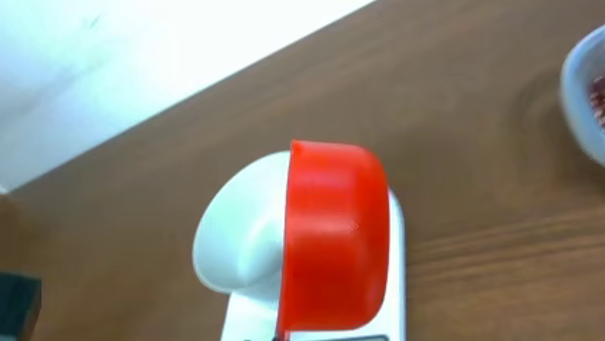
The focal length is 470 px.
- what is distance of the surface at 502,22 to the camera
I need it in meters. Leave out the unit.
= 0.461
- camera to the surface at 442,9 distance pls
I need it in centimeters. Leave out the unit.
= 52.7
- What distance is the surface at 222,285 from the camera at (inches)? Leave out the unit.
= 12.9
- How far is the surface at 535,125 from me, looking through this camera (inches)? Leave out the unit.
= 14.4
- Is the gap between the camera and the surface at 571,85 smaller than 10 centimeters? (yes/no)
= No
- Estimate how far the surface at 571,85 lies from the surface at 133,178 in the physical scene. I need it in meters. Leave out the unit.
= 0.586
